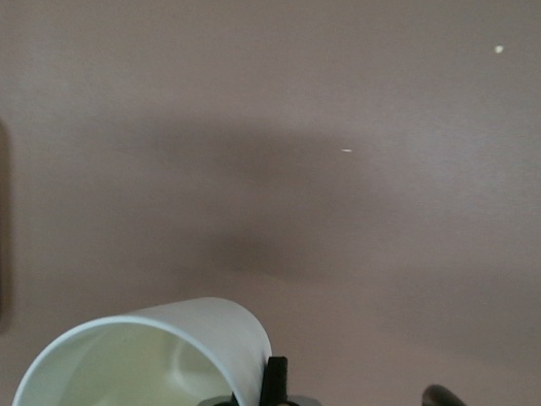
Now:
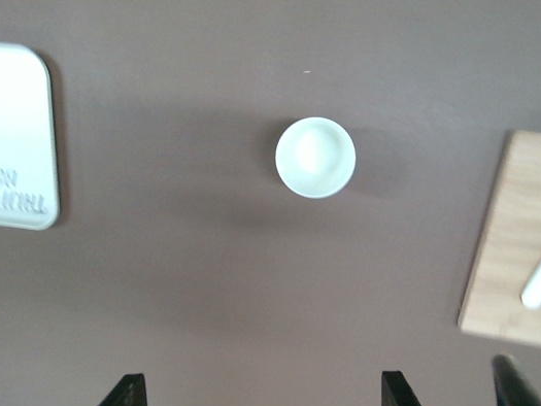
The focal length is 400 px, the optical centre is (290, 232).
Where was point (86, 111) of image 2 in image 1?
[37, 188]
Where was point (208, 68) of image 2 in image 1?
[206, 138]
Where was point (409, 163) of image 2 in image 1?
[489, 279]
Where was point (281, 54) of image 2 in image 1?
[310, 122]
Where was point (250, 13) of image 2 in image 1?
[268, 66]
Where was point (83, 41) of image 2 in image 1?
[38, 96]
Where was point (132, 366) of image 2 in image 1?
out of view
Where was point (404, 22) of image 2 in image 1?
[490, 84]
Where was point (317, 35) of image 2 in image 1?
[363, 99]
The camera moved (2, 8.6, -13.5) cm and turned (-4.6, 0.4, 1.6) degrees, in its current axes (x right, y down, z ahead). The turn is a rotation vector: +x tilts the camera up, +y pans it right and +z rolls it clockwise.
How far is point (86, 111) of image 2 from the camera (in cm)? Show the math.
Same point in image 1: (37, 188)
Lens distortion: small
With the camera's turn undone = (37, 188) rotated by (4.6, -0.4, -1.6) degrees = (29, 162)
Shift in x = 29 − 86 = -57 px
Pixels from centre = 29 − 290 = -261 px
Depth = (focal length × move right − pixels from centre × move ahead) / shift = (400 × 2 − (-261) × (-13.5)) / (-57) = (800 − 3523.5) / (-57) = -2723.5 / (-57) = 47.8 cm
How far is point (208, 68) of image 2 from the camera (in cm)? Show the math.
Same point in image 1: (206, 138)
Lens distortion: small
With the camera's turn undone = (206, 138) rotated by (4.6, -0.4, -1.6) degrees = (198, 106)
Shift in y = 106 − 68 = 38 px
Pixels from centre = 106 − 232 = -126 px
Depth = (focal length × move down − pixels from centre × move ahead) / shift = (400 × 8.6 − (-126) × (-13.5)) / 38 = (3440 − 1701) / 38 = 1739 / 38 = 45.8 cm
